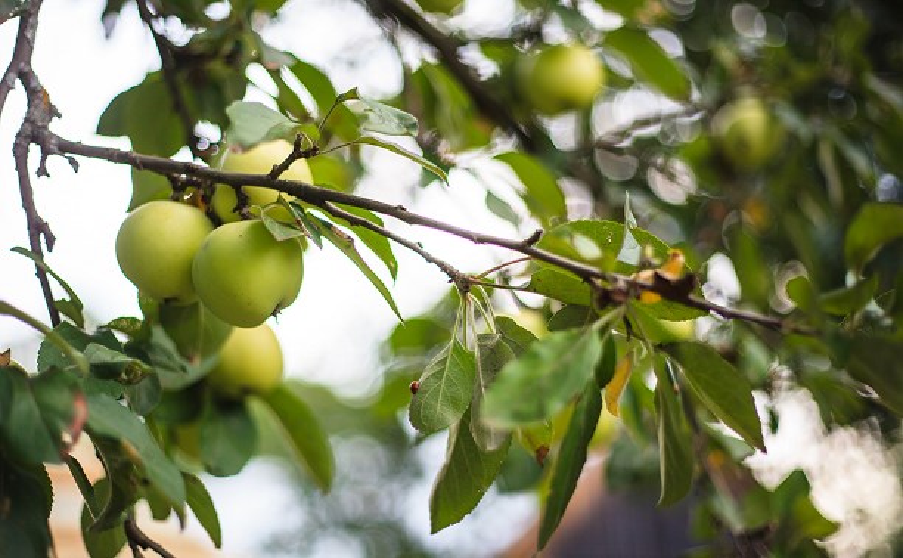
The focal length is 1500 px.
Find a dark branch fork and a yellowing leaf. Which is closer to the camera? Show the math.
Dark branch fork: at (399, 213), depth ~ 65.1 cm
Yellowing leaf: at (617, 384), depth ~ 74.6 cm
Depths: 65.1 < 74.6
Closer: dark branch fork
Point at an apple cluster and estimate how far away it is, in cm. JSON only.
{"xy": [220, 273], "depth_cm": 70.8}
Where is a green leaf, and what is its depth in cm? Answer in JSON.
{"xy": [570, 458], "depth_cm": 66.1}
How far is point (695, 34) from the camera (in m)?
1.43
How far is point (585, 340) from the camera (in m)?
0.60
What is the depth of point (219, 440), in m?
0.90
